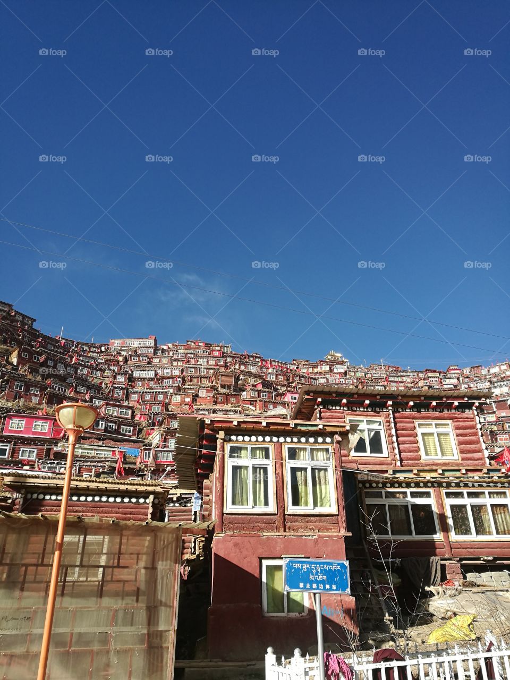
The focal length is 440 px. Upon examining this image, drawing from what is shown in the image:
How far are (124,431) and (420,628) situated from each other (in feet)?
209

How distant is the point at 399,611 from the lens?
17.3 metres

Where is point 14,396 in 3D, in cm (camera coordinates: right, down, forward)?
(-3639, 856, 6719)

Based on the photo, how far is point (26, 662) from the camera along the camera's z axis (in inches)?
397

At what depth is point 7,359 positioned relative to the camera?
77938 mm

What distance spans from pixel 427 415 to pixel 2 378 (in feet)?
214

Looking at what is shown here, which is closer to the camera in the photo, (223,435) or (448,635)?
(448,635)

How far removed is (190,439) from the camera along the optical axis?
18281mm

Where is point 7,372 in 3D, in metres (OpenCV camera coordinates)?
(-38.56, 5.00, 69.06)

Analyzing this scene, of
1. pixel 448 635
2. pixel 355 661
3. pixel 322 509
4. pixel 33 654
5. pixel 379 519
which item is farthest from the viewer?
pixel 379 519

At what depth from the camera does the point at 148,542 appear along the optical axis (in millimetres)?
12008

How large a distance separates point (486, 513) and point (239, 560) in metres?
13.6

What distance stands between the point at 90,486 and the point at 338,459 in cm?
1162

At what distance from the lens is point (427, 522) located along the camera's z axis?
842 inches

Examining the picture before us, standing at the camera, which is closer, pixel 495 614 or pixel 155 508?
pixel 495 614

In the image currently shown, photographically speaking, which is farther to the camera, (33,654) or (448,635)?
(448,635)

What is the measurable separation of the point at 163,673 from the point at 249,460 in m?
7.37

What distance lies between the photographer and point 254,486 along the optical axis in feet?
54.4

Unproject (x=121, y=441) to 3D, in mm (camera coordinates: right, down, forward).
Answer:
(-20093, 15299, 66750)

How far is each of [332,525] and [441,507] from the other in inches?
334

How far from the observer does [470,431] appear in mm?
25250

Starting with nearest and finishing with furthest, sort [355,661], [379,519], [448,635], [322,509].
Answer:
[355,661], [448,635], [322,509], [379,519]

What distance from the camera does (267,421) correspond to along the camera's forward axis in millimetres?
17203
